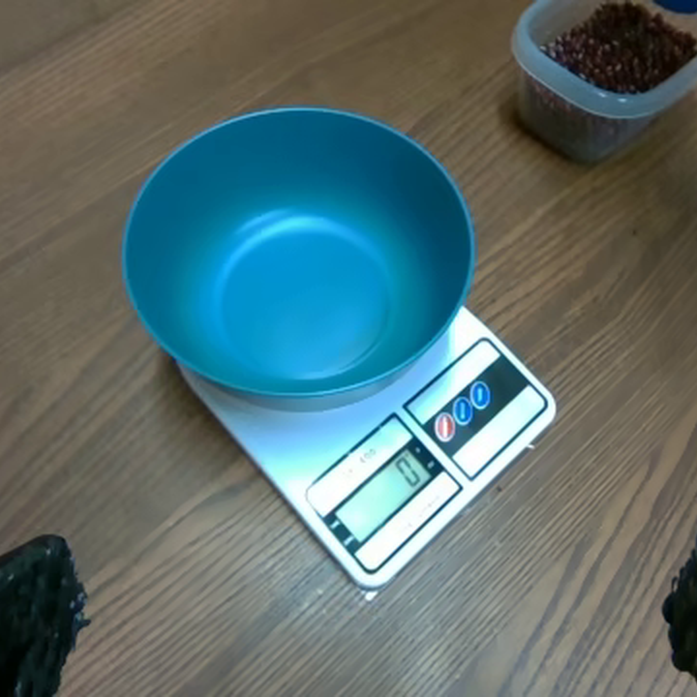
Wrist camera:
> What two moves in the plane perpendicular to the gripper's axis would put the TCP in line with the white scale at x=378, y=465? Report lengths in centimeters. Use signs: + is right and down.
[-0.5, 13.2]
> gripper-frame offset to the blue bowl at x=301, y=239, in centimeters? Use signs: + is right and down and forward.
[-5.2, 3.3, 29.4]
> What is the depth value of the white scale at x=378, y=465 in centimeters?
33.8
